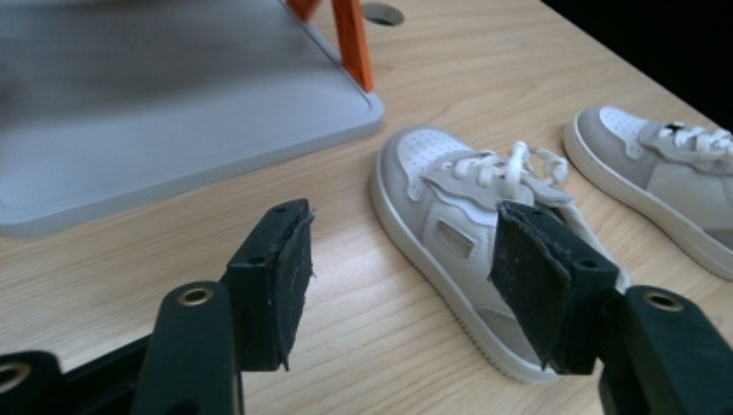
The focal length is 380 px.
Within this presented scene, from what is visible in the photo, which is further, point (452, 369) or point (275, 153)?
point (275, 153)

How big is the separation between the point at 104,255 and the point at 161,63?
0.507 ft

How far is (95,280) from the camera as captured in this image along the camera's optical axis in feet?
0.593

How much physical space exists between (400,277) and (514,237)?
0.127 m

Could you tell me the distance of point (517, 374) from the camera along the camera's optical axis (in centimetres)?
18.1

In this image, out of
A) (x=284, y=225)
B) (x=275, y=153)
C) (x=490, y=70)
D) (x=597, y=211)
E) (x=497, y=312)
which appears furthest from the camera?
(x=490, y=70)

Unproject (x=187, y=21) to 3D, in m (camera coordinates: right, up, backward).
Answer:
(-0.149, 0.154, -0.309)

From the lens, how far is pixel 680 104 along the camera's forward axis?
0.398 metres

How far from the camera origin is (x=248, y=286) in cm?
7.0

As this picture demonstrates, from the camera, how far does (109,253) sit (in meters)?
0.190

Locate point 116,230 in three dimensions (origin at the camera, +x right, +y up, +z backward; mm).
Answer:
(-133, -12, -198)

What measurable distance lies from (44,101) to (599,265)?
0.301 metres

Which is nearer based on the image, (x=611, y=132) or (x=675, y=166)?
(x=675, y=166)

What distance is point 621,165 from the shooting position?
270 millimetres

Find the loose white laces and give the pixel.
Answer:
(497, 168)

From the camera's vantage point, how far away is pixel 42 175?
0.654 feet

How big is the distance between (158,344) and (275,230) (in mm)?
33

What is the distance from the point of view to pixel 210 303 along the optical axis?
2.54 inches
